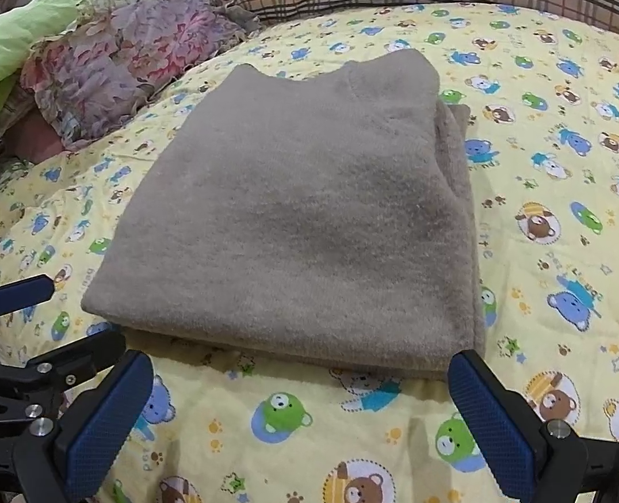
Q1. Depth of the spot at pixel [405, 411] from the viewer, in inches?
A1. 5.6 inches

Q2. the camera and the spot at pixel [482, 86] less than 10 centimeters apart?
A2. no

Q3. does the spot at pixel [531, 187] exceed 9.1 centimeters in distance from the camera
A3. yes

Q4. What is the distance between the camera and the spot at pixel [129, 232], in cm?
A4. 21.4 centimeters

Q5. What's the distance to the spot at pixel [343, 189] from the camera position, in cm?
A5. 17.2 centimeters

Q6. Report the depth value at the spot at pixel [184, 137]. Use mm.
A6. 252 millimeters

